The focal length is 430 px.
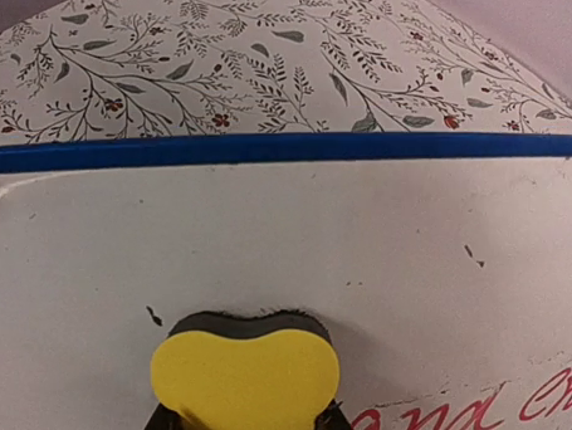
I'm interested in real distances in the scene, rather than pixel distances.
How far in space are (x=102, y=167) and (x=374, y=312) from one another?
76 millimetres

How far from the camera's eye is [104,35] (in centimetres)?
36.5

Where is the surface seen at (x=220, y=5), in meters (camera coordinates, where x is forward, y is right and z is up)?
(0.409, -0.066, 0.219)

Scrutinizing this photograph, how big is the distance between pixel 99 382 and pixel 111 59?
326 mm

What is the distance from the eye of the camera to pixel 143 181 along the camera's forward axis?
0.088 metres

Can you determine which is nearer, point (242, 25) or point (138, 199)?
point (138, 199)

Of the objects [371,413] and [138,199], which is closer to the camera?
[138,199]

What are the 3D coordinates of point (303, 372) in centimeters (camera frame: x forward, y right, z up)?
(8.2, 0.4, -3.2)

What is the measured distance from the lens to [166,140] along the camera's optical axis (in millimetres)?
87

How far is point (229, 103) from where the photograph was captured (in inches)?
13.14

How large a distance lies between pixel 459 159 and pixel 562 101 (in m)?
0.430

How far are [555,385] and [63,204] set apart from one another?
0.603 feet

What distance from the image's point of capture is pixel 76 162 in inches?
3.31

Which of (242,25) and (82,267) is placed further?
(242,25)

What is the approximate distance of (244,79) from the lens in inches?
13.82

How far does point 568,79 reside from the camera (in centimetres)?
41.7

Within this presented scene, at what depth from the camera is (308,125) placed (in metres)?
0.333

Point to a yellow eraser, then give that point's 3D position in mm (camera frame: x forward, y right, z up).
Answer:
(243, 384), at (82, -8, -34)
